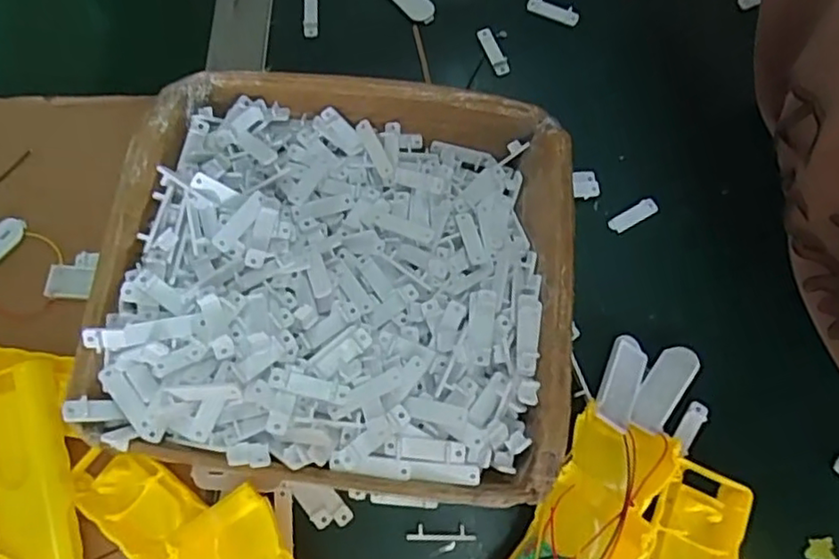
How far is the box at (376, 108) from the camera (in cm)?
33.4
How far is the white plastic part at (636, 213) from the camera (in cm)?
39.5
